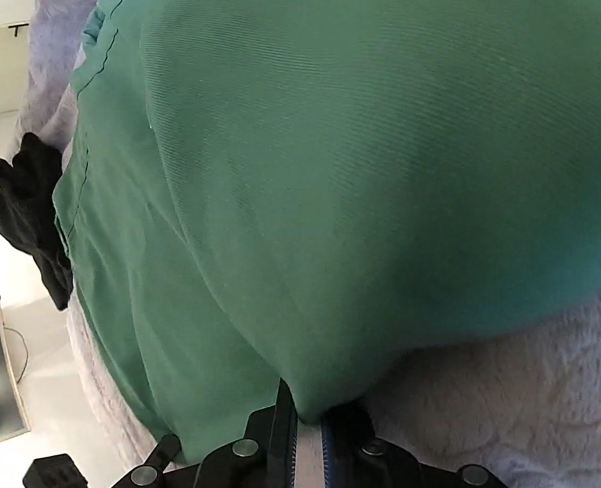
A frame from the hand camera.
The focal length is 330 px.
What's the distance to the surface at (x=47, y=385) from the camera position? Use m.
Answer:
Close to 1.079 metres.
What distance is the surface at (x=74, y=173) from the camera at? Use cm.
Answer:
Roughly 25.0 centimetres.
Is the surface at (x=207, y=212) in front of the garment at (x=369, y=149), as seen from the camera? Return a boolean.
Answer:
false
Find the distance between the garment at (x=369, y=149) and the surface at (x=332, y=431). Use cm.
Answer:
Estimated: 7.5 centimetres.
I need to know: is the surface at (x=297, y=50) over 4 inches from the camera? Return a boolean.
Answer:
false
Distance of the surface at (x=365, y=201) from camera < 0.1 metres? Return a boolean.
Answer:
true
